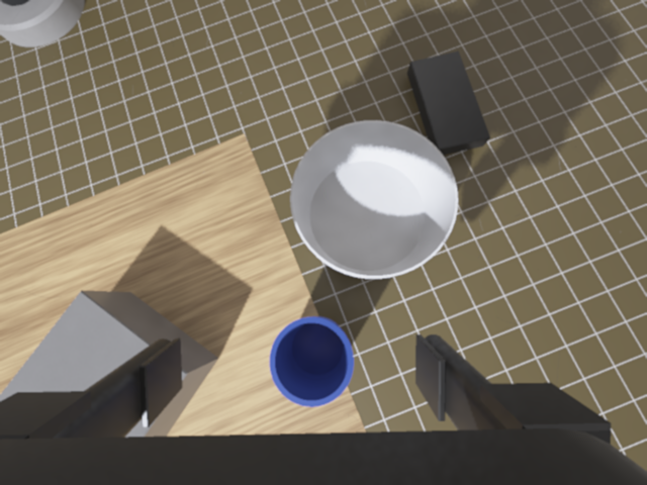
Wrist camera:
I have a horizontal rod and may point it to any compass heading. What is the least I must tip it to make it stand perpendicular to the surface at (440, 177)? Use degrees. About 7°
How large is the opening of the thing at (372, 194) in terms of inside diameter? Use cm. About 10 centimeters
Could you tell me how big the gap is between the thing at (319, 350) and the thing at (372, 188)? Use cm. About 3 centimeters
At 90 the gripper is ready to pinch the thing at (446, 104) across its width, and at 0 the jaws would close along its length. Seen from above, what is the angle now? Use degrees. About 79°
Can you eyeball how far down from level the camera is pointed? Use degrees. About 78°
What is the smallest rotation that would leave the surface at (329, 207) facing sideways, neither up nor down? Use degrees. About 90°
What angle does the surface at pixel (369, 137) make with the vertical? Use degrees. About 9°
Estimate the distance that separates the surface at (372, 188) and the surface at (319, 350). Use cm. About 13 centimeters
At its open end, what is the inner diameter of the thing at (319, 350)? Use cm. About 4 centimeters
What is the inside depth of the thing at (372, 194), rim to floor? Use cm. About 4 centimeters
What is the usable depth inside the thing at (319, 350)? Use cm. About 5 centimeters
